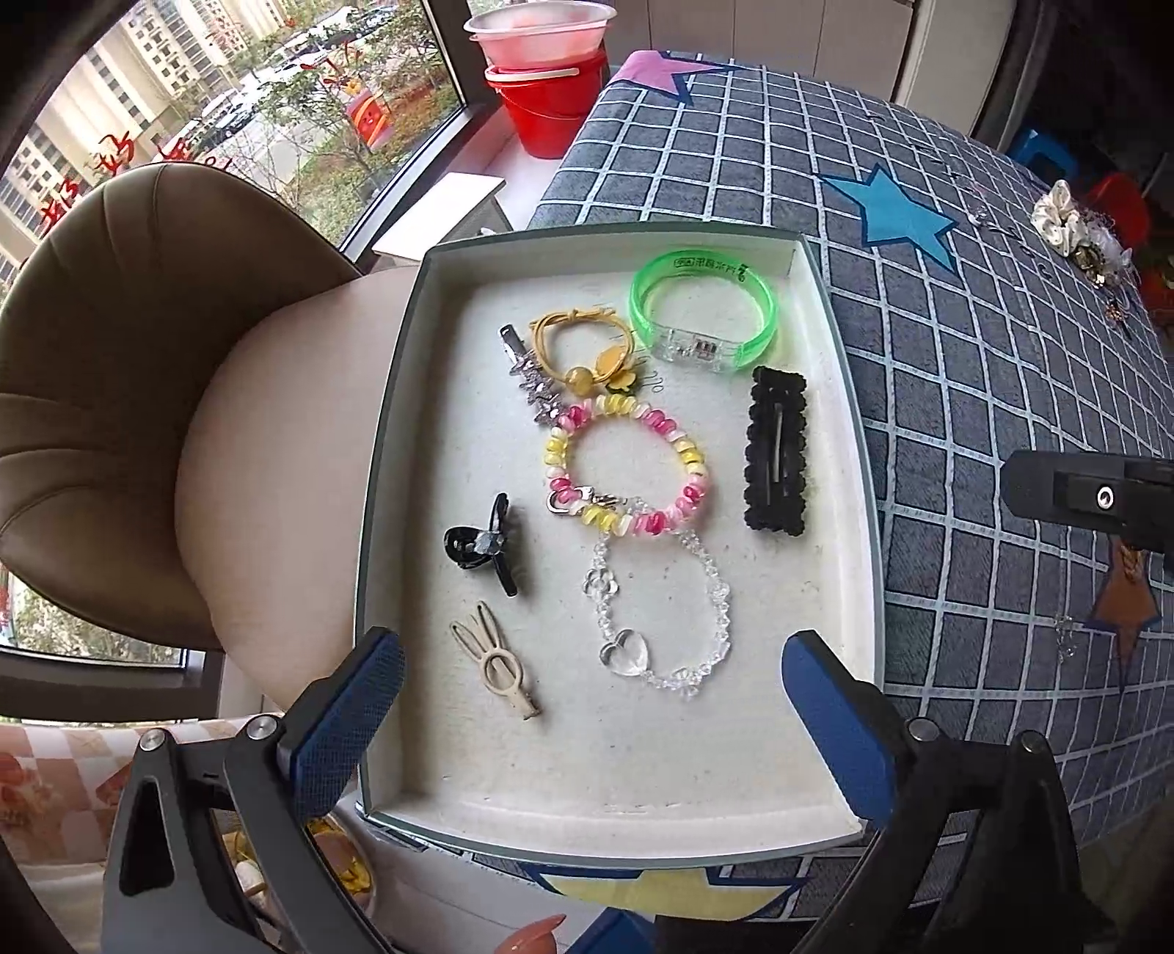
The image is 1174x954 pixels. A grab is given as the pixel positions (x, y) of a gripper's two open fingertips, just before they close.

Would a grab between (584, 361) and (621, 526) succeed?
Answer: No

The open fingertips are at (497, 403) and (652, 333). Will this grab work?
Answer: No

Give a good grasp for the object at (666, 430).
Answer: [[514, 478], [677, 390]]

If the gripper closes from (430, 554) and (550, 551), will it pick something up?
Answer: Yes

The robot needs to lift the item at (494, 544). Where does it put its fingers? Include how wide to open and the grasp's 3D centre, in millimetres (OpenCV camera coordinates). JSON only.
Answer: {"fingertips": [[440, 554], [536, 542]], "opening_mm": 46, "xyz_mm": [-47, 21, 197]}

